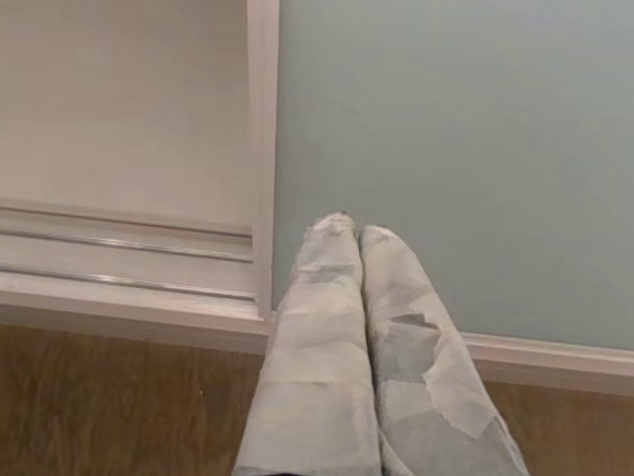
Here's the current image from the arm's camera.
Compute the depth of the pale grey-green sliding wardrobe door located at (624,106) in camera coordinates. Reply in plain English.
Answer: Judging by eye, the pale grey-green sliding wardrobe door located at (624,106) is 401 millimetres from the camera.
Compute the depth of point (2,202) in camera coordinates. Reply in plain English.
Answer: Judging by eye, point (2,202) is 721 millimetres from the camera.
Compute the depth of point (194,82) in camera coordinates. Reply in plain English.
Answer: Judging by eye, point (194,82) is 811 millimetres from the camera.
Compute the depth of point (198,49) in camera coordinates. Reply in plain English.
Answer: Judging by eye, point (198,49) is 834 millimetres from the camera.
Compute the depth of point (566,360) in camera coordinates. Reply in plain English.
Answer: Judging by eye, point (566,360) is 691 millimetres from the camera.
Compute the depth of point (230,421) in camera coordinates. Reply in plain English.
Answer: Judging by eye, point (230,421) is 702 millimetres from the camera.
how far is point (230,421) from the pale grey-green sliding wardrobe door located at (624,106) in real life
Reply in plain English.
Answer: Measured point to point, the pale grey-green sliding wardrobe door located at (624,106) and point (230,421) are 474 millimetres apart.
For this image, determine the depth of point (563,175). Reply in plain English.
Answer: The camera depth at point (563,175) is 455 millimetres.
